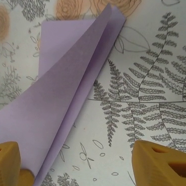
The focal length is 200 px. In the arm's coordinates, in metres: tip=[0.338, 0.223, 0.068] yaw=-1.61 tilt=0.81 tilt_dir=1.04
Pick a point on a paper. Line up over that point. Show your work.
Paper: pixel (70, 79)
Going straight down, the gripper lands at: (129, 124)
Offset right in the image ≈ -0.030 m
Offset up in the image ≈ 0.029 m
Image right, in the arm's axes = (cos(yaw), sin(yaw)) = (cos(-1.61), sin(-1.61)) = (-0.039, -0.999)
Image up, in the arm's axes = (-sin(yaw), cos(yaw)) = (0.999, -0.039)
Move = offset right × image right + offset up × image up = -0.030 × (-0.039, -0.999) + 0.029 × (0.999, -0.039) = (0.030, 0.029) m
Target = tip + move = (0.338, 0.223) + (0.030, 0.029) = (0.368, 0.252) m
Length of the move = √(0.030² + 0.029²) = 0.042 m
Lined up already (within 0.02 m)? 0.042 ≥ 0.02, so no
